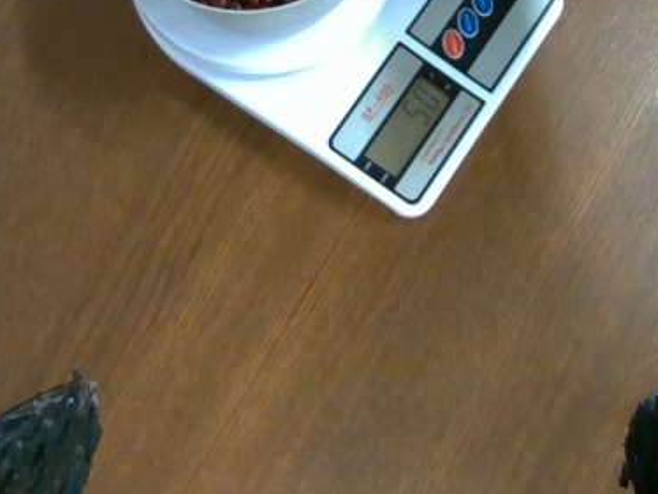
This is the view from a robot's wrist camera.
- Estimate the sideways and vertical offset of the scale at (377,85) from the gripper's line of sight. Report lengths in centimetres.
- Just 0.3cm right and 0.5cm up.
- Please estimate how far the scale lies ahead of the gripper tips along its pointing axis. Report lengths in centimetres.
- 22.6cm more.
